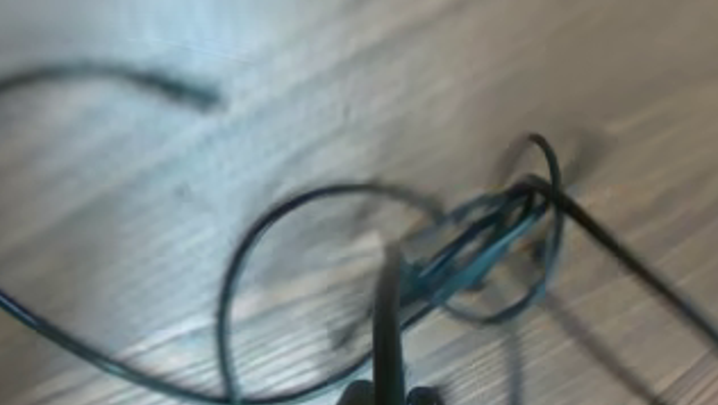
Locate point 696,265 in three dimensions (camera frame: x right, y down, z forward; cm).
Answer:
(21.6, 4.0, 46.1)

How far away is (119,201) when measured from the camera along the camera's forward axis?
1.126 ft

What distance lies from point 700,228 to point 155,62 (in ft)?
1.126

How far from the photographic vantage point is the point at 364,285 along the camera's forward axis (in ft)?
1.269

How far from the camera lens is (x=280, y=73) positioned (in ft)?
1.192

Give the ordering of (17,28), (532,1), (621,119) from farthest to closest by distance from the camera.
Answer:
(621,119), (532,1), (17,28)

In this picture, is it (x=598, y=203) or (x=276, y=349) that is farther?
(x=598, y=203)

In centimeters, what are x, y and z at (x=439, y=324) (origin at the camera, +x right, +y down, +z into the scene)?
(4.4, 6.5, 40.3)

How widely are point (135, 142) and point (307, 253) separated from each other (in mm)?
99

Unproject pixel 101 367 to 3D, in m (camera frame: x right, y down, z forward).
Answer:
(-0.116, 0.074, 0.347)

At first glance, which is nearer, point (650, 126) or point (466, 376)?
point (466, 376)

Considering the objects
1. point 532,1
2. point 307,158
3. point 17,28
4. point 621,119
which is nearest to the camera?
point 17,28

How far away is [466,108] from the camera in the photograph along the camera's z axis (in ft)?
1.308

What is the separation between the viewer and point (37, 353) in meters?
0.337

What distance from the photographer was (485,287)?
411mm

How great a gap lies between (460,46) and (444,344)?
162 millimetres

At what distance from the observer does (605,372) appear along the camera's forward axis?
1.454ft

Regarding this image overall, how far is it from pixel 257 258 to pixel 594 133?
20.9 centimetres

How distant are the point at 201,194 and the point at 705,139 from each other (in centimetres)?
31.5

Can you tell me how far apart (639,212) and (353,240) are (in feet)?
0.607

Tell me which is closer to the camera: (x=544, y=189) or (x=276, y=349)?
(x=276, y=349)

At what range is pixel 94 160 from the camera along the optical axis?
1.109ft

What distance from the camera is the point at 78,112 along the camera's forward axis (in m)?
0.334
